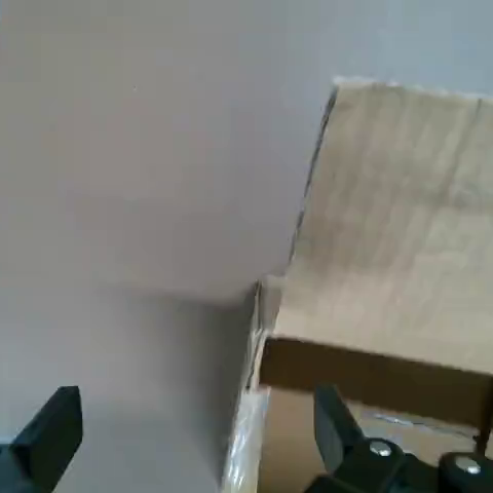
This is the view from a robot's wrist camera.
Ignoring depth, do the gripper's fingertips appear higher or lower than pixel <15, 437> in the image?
higher

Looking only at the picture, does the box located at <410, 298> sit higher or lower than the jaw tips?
higher

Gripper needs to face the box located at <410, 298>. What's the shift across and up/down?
right: 85mm, up: 33mm

